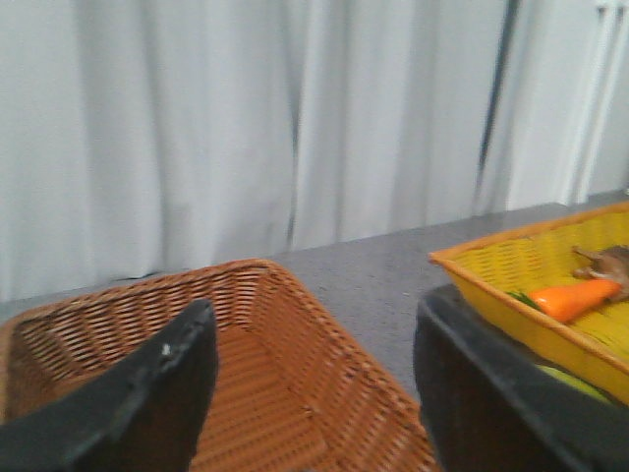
- Is pixel column 31, row 378 less than 0.2 metres out from the lens? Yes or no?
- No.
- is the camera less than 0.2 metres away from pixel column 15, row 328
Yes or no?
- No.
- Find the depth of pixel column 301, row 287. Roughly is fine. Answer in a sentence.
- It's roughly 0.44 metres from the lens.
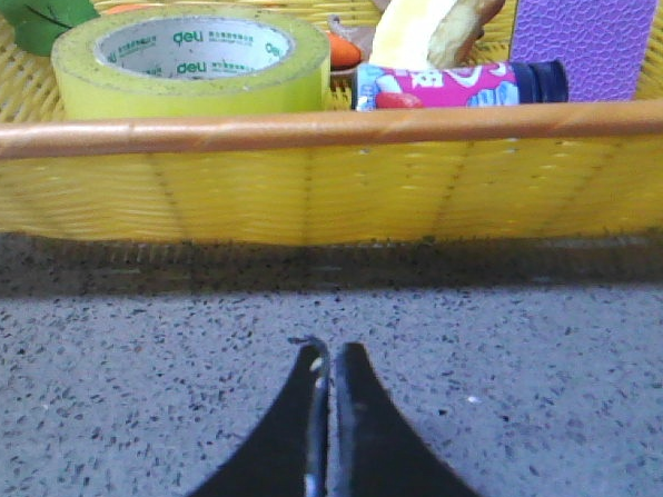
- Is pixel column 574, row 11 less than 0.1 metres out from the lens? Yes or no?
- No.
- is the camera less than 0.4 metres away from pixel column 616, row 336
Yes or no?
- Yes.
- Find the depth of pixel column 560, row 197. Roughly is fine. Answer in a sentence.
- It's roughly 0.18 metres from the lens.
